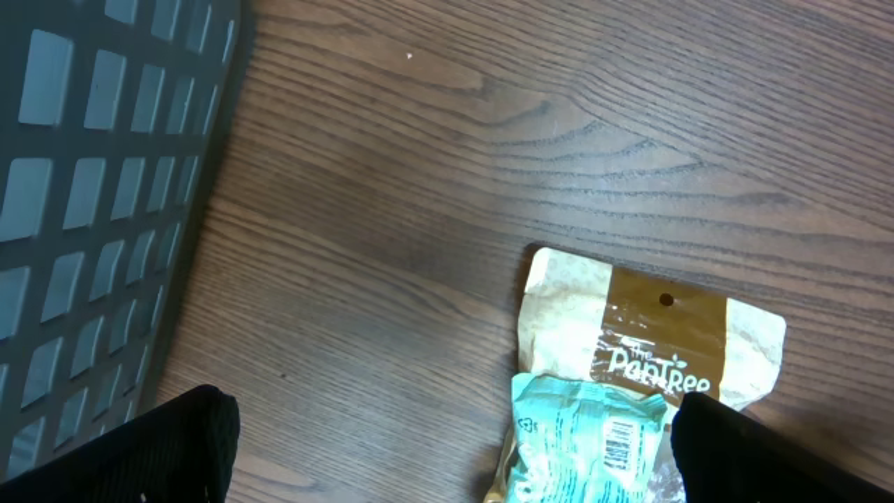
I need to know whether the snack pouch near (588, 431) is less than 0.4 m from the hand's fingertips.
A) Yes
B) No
A) Yes
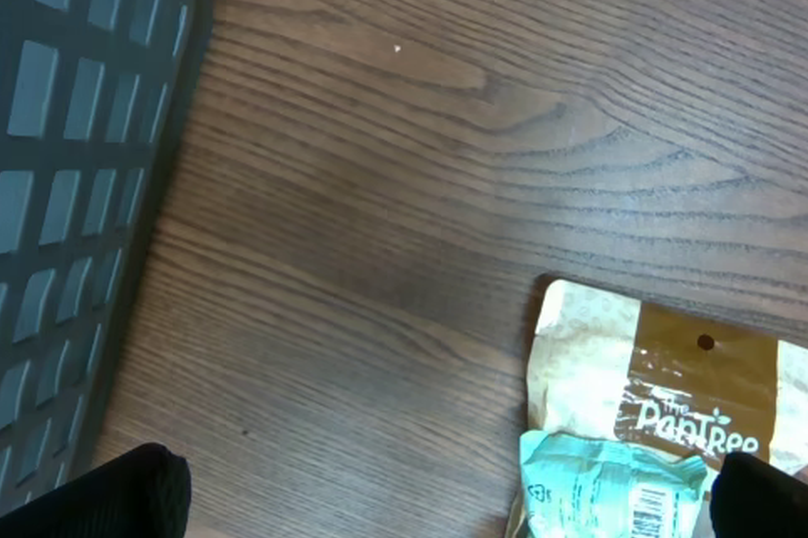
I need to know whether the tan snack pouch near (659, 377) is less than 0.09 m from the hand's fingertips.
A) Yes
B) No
B) No
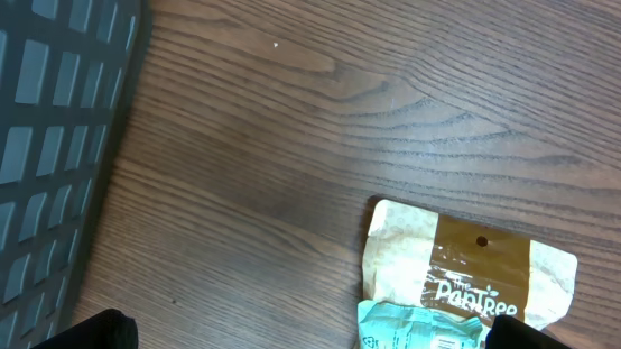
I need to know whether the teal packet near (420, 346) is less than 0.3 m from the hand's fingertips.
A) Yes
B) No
A) Yes
